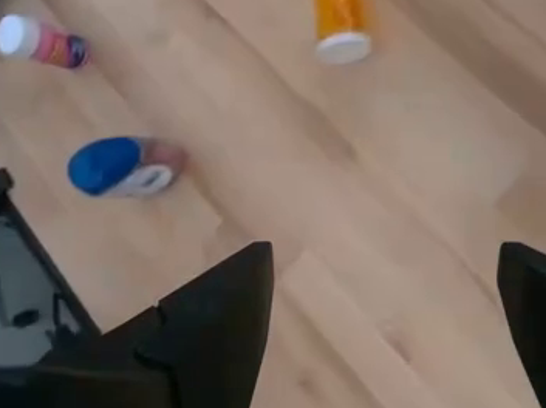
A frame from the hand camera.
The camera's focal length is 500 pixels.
Suppose the orange bottle at (342,33) is rotated so it points at the blue-capped bottle at (126,166). Does it then point right or left in the camera's view? Left.
To crop away whatever lies beyond the orange bottle at (342,33), on the side opposite the blue-capped bottle at (126,166), which edge of the image would you trim, right or left? Right.
